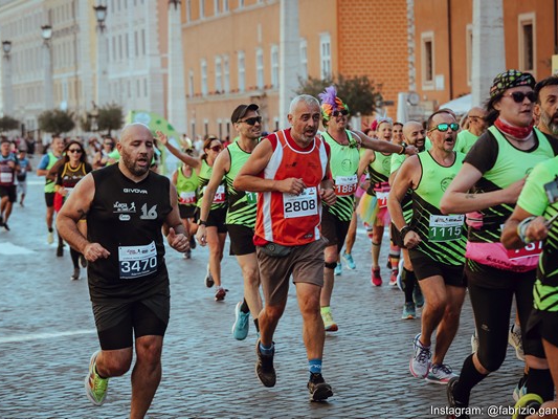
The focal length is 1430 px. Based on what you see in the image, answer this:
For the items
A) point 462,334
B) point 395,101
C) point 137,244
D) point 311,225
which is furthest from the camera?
point 395,101

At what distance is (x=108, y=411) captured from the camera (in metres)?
9.14

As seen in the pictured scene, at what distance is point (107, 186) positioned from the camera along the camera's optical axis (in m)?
8.14

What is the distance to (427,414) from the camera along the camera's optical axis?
8523mm

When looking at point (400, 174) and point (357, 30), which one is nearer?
point (400, 174)

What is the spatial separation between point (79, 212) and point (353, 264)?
10365mm

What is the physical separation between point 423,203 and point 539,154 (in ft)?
8.45

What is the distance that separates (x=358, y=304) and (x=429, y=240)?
468 cm

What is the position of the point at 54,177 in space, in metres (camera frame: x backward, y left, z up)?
(-20.38, 3.20, 0.46)

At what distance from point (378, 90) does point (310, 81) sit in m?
5.34

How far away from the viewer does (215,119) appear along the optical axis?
7429 centimetres

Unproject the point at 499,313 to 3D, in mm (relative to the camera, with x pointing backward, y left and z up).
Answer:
(-7428, -1147, -541)

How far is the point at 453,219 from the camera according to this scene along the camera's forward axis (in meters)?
9.93

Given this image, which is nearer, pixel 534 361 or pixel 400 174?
pixel 534 361

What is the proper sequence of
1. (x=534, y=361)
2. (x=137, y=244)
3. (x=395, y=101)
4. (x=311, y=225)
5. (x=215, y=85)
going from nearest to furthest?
(x=534, y=361) < (x=137, y=244) < (x=311, y=225) < (x=395, y=101) < (x=215, y=85)

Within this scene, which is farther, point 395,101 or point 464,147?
point 395,101

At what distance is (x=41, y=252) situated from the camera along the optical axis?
23.0 metres

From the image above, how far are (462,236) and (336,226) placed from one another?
2.55 m

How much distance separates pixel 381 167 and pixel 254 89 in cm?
4978

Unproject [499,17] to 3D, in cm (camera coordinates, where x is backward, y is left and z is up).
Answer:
(-2899, -448, 389)

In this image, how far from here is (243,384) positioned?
9.90m

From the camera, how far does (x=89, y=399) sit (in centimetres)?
877

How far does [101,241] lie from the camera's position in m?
8.19
